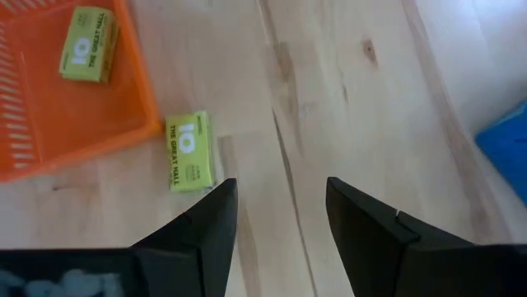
If the photo were rotated a quarter turn clockwise, would the green staple box seen at x=86, y=58 end up nearer the bottom or top? Answer: Top.
After the wrist spins the camera 360 degrees about its viewing axis, where does the blue bin seen at x=502, y=139 appear, right or left? Answer: Right.
